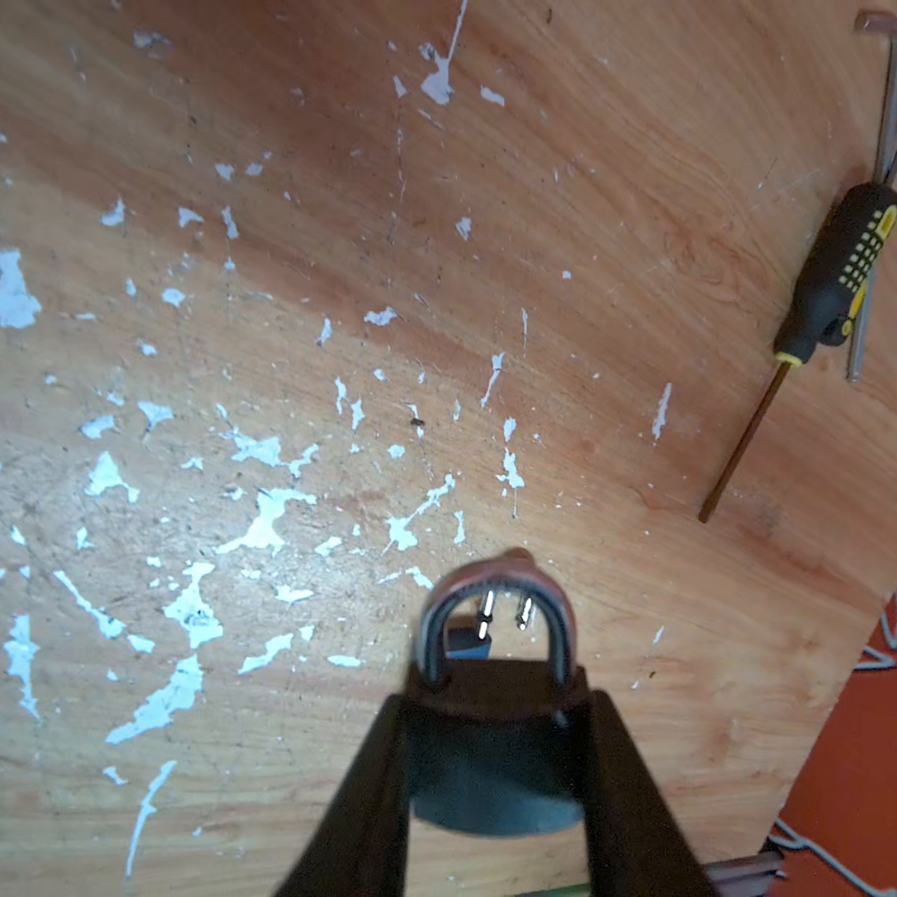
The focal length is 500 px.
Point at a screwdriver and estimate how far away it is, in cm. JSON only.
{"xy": [831, 288], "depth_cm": 26.9}
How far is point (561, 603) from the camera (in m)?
0.086
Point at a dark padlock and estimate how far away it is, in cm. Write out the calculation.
Pixel: (492, 733)
Endpoints: (492, 559), (502, 836)
Size in the image = sqrt((502 - 492)^2 + (836 - 559)^2) = 277 px
Real size: about 4.4 cm
Depth = focal length * real size / size in the image = 500 * 4.4 / 277 = 7.9 cm
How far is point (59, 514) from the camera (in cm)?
15.8
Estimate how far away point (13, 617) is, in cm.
16.0
